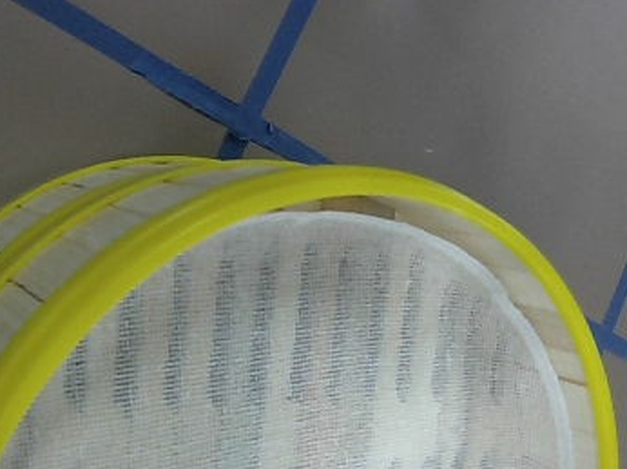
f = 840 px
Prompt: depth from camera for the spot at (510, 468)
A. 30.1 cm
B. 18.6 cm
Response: A.

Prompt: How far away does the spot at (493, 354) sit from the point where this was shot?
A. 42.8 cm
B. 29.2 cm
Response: B.

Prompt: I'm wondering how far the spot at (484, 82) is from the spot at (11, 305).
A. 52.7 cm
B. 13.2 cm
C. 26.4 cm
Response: C.

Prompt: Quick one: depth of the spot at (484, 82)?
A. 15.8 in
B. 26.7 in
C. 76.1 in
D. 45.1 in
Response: A.

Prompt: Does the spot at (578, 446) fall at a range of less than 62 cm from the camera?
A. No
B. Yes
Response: B.

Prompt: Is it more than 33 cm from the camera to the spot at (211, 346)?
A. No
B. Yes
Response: A.

